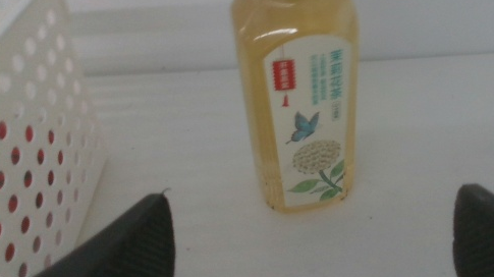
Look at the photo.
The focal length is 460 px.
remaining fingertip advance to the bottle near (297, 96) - 4.5 inches.
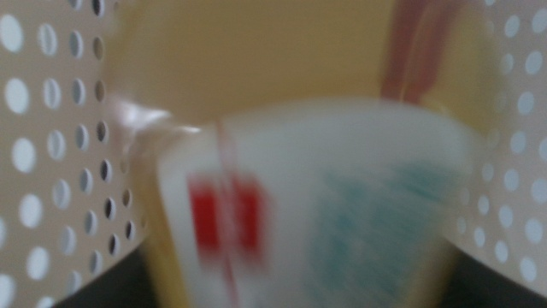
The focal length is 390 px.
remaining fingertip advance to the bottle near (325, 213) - 0.4 inches.
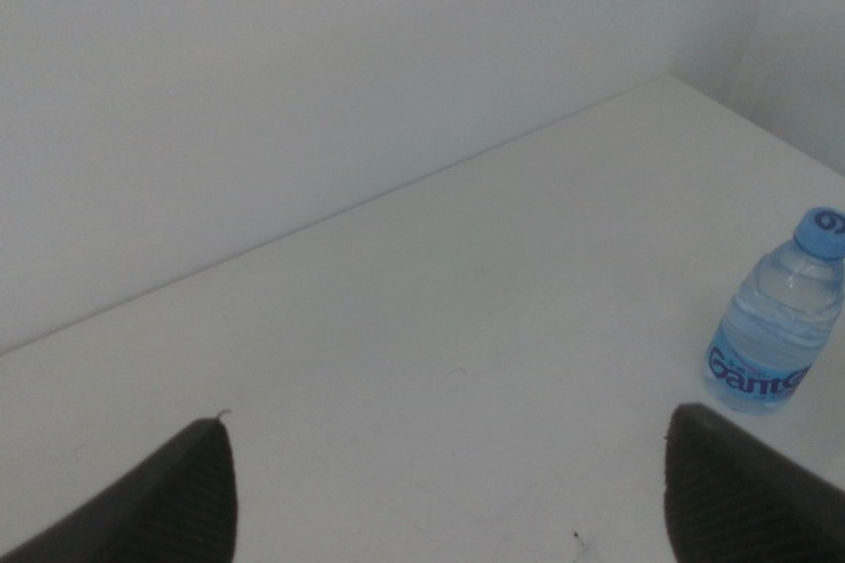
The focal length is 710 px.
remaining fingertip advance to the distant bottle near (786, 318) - 11.8 inches.
